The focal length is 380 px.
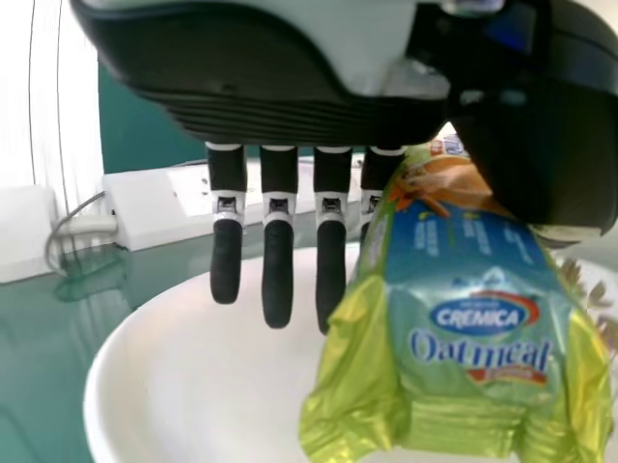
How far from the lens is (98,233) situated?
39.7 cm

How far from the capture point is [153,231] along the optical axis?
1.316 ft

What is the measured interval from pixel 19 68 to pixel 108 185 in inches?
7.19

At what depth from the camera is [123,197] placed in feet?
1.335

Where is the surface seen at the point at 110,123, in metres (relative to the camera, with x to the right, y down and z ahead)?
(-0.260, -0.123, 0.427)

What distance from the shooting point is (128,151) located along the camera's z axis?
1.462 feet

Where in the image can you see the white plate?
(208,362)

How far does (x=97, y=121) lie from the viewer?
1.360ft

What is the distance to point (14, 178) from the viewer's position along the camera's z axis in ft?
1.138

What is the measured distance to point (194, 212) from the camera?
0.438 meters

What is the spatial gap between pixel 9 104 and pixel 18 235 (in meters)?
0.158

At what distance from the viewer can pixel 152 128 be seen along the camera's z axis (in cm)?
46.7

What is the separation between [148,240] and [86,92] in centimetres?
20.5

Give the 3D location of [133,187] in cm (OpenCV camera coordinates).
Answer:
(-21.8, -4.0, 42.0)

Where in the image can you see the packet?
(478,333)

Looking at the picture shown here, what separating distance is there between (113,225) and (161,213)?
0.059m
